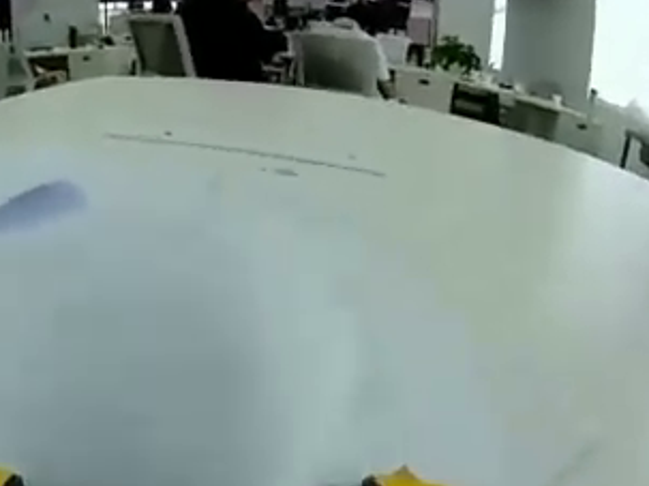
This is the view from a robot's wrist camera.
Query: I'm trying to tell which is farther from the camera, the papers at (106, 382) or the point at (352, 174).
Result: the point at (352, 174)
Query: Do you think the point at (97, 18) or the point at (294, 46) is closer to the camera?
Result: the point at (294, 46)
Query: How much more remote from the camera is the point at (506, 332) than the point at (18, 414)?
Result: 9.8cm
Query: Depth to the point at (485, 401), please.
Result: 16.5cm
